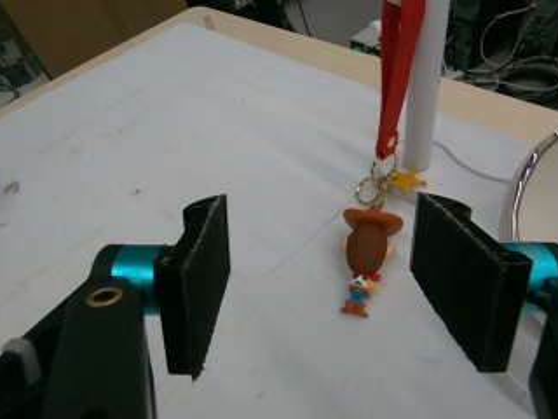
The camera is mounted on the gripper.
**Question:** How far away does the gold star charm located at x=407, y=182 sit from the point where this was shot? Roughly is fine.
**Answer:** Estimated at 0.28 meters.

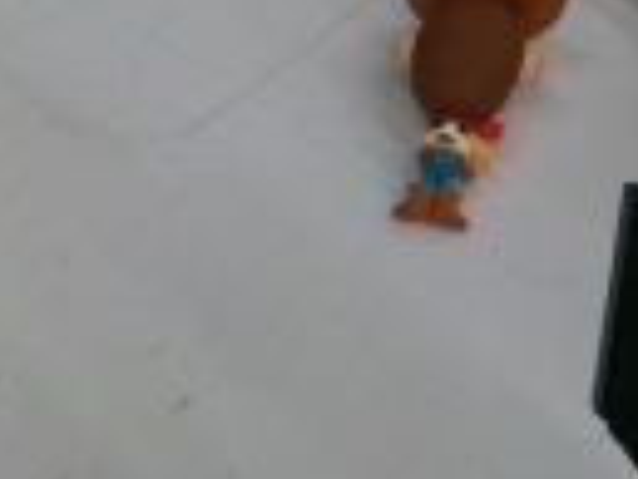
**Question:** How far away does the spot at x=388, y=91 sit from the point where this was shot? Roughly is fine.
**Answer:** Estimated at 0.29 meters.

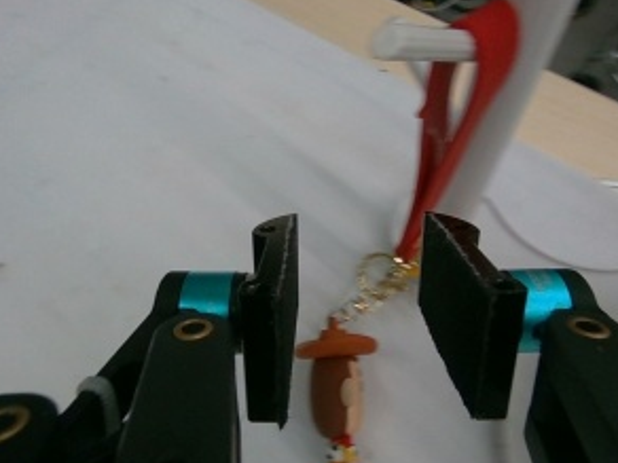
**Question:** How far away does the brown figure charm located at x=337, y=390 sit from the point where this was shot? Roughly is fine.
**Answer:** Estimated at 0.19 meters.

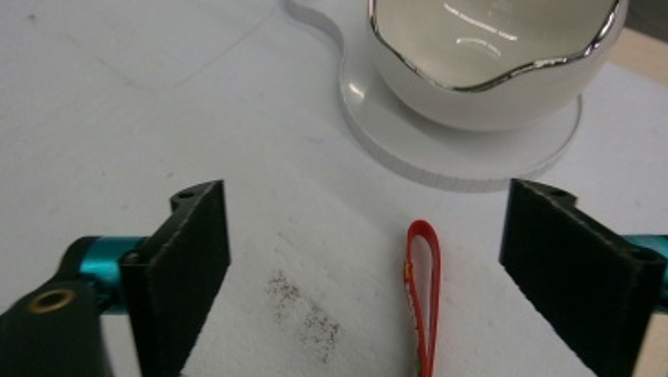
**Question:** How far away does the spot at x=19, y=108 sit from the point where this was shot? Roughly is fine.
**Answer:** Estimated at 0.28 meters.

